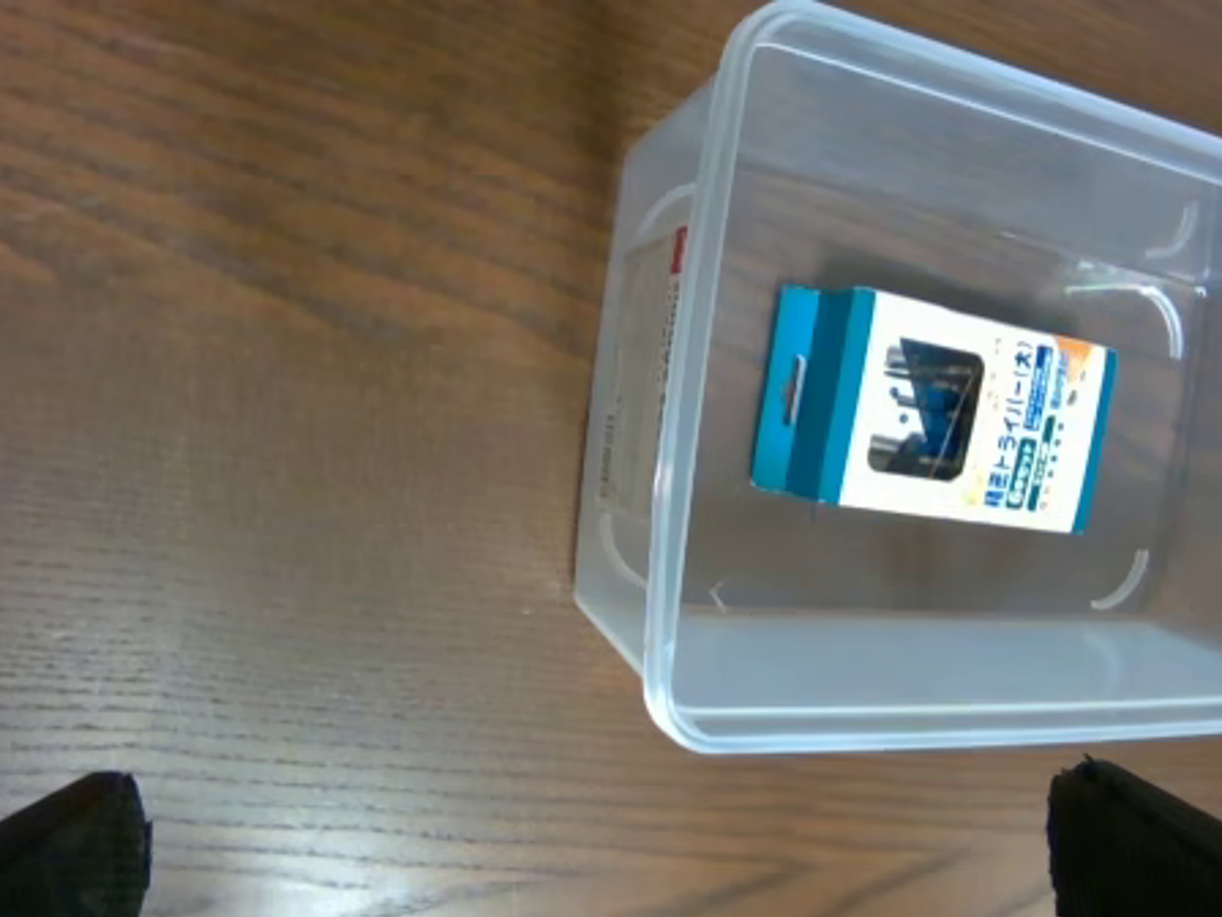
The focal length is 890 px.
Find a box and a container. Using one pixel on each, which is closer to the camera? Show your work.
Box: pixel (928, 410), depth ~ 31.8 cm
Container: pixel (977, 730), depth ~ 26.8 cm
Depths: 26.8 < 31.8
Closer: container
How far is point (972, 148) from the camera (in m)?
0.264
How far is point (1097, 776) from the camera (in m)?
0.089
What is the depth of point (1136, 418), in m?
0.402
